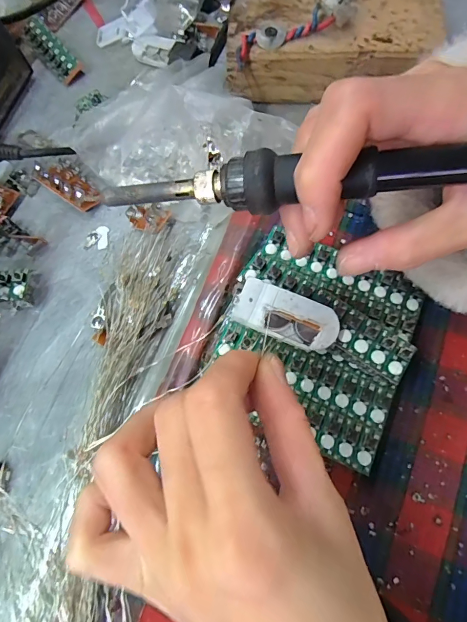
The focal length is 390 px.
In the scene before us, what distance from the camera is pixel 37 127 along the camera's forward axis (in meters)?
0.29

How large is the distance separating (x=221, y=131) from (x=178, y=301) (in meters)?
0.10

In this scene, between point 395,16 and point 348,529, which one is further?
point 395,16

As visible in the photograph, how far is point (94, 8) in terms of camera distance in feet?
1.09

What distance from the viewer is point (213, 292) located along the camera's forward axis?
236 mm

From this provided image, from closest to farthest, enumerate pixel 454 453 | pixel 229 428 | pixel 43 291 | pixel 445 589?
pixel 229 428 → pixel 445 589 → pixel 454 453 → pixel 43 291

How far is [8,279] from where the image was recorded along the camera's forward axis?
0.23 metres

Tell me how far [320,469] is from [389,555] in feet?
0.33

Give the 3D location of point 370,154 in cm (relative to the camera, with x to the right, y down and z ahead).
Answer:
(4.6, -5.3, 13.1)

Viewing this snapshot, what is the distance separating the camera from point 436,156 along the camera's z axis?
0.418ft

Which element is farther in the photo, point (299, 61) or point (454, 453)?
point (299, 61)

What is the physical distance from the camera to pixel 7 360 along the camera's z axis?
23.4cm

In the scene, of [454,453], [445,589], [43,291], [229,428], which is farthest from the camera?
[43,291]

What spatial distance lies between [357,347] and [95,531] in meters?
0.14

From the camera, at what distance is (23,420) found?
222 millimetres

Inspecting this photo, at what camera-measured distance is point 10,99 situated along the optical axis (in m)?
0.30

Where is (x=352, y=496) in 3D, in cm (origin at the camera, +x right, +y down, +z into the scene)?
(6.1, 9.6, 20.2)

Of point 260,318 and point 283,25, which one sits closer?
point 260,318

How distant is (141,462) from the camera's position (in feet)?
0.41

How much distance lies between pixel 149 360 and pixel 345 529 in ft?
0.45

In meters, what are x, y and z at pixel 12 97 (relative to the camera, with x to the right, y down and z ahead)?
(-0.167, -0.162, 0.297)

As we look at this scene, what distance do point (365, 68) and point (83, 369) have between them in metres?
0.27

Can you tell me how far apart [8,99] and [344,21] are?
0.24m
